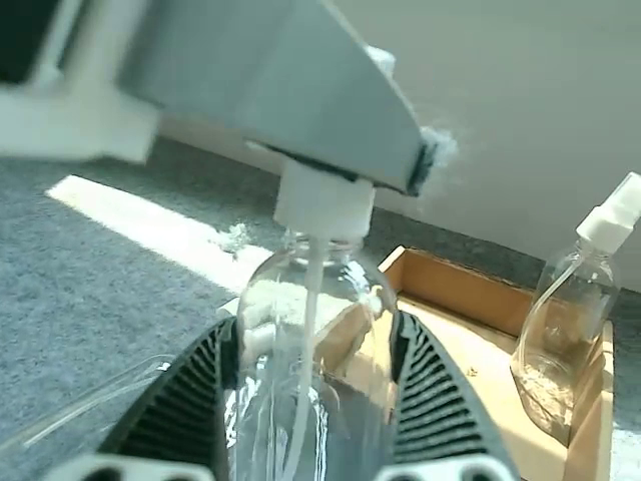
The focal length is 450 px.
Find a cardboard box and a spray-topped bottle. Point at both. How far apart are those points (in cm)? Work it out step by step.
Cardboard box: pixel (475, 311), depth ≈ 34.5 cm
Spray-topped bottle: pixel (575, 296), depth ≈ 26.5 cm
Offset across the image ≈ 3.9 cm
Depth offset = 34.5 - 26.5 = 8.0 cm
Total distance = √(offset across the image² + depth offset²) = √(3.9² + 8.0²) = 8.9 cm
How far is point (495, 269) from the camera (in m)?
0.421
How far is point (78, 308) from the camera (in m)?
0.317
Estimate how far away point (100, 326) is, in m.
0.304
